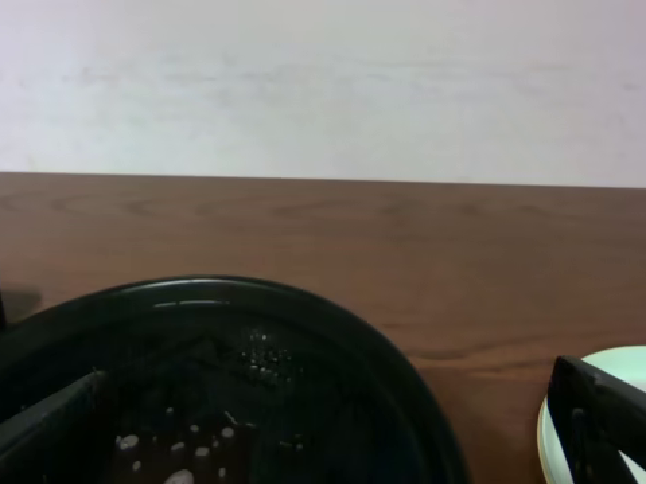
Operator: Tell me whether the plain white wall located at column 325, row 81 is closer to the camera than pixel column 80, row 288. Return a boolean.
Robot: False
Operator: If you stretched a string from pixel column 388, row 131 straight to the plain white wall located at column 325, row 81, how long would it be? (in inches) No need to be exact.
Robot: 4 inches.
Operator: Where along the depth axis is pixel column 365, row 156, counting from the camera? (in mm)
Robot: 600 millimetres.
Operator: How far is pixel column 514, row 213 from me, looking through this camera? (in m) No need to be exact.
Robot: 0.52 metres.
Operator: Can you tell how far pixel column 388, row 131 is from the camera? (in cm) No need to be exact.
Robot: 58 centimetres.
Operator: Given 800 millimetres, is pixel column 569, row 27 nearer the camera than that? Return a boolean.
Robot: True
